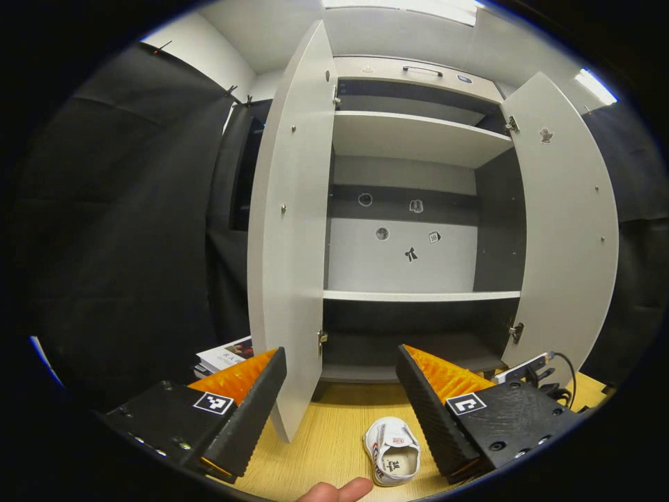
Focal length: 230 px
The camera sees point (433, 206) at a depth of 62.7 centimetres.
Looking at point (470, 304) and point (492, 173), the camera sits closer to point (492, 173).
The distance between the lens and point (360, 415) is 36.6 centimetres.
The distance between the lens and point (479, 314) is 54.4 centimetres.
